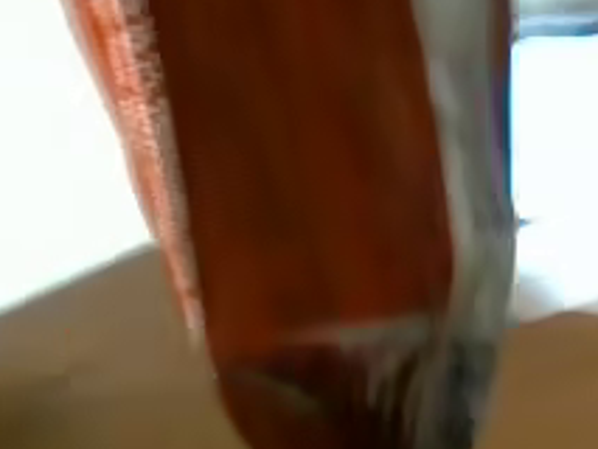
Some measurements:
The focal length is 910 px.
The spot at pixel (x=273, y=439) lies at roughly 73 mm from the camera.
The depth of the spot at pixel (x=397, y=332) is 74 mm.
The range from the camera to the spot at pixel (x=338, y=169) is 71 mm.
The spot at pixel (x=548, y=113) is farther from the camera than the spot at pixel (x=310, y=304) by 340 mm.
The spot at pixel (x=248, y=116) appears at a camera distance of 69 mm.
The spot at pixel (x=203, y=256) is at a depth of 71 mm.
